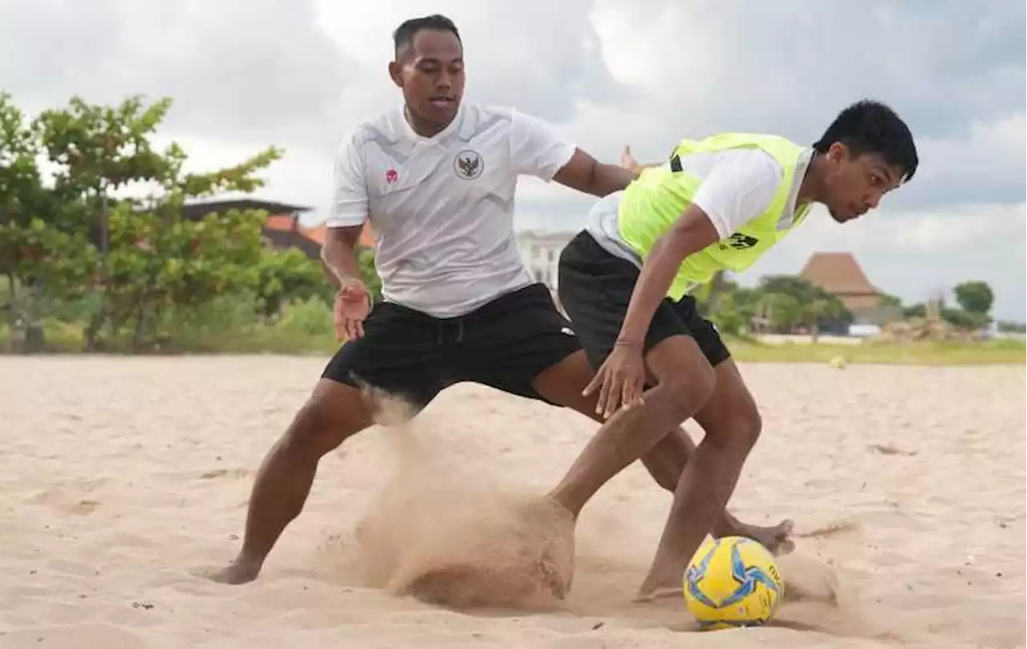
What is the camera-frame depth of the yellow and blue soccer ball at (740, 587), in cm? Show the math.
Opposite edges: (683, 582), (783, 582)
True span across the line of sight ≈ 25.9 cm
Span in pixels = 783 − 683 = 100 px
Focal length ≈ 1250 px
Depth = focal length × true span ÷ span in pixels = 1250 × 25.9 ÷ 100 = 323.8 cm
